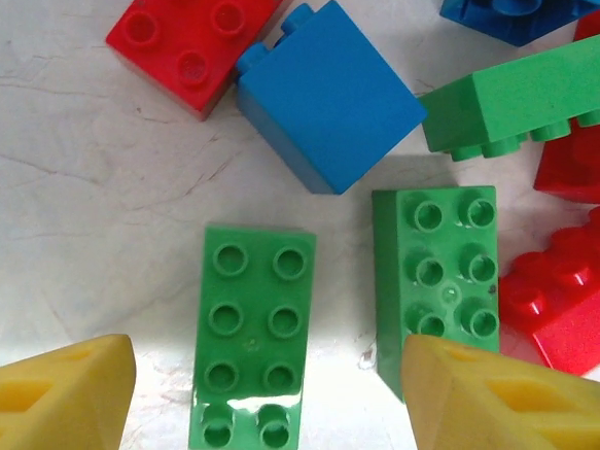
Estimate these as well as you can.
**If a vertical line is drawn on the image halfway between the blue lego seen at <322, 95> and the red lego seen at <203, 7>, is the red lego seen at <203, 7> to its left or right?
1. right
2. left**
2.

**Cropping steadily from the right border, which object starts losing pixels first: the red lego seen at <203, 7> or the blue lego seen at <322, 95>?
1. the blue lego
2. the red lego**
1.

